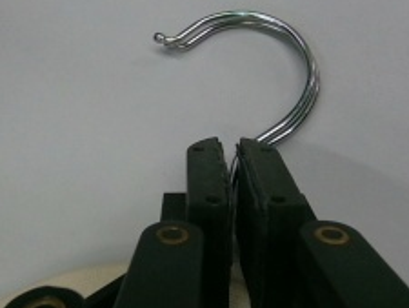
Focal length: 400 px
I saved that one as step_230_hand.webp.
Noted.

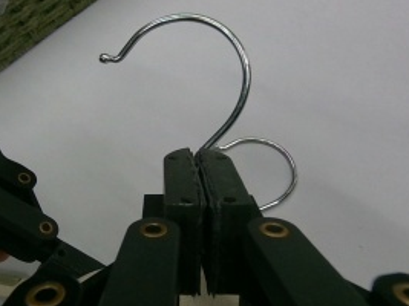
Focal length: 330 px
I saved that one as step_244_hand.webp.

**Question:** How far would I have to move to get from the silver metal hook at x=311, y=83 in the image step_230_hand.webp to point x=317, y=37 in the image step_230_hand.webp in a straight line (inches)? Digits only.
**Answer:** 0.7

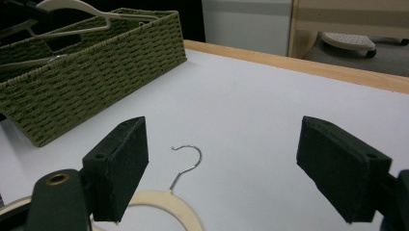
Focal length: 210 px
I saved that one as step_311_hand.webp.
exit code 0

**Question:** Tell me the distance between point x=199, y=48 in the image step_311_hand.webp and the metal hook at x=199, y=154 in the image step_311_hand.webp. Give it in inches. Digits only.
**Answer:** 16.8

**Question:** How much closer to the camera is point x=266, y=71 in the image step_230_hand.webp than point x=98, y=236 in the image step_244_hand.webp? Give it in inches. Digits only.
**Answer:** 2.2

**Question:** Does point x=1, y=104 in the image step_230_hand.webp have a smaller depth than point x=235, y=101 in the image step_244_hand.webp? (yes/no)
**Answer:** Yes

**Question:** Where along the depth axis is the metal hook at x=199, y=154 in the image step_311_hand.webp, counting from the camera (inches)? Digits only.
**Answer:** 11.8

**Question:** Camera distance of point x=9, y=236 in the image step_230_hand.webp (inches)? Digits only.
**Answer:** 4.7

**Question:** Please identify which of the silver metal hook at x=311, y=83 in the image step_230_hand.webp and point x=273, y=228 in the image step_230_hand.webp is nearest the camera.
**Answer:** point x=273, y=228 in the image step_230_hand.webp

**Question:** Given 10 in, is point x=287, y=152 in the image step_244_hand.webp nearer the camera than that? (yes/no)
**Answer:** Yes

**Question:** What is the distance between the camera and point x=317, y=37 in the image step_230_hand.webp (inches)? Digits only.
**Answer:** 4.9

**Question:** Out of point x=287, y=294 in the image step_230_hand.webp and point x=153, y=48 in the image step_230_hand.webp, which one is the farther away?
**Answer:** point x=153, y=48 in the image step_230_hand.webp

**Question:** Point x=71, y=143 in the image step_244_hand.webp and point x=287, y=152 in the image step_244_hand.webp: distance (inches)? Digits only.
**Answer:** 5.5

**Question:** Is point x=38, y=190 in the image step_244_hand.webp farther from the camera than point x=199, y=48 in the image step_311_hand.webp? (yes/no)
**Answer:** No

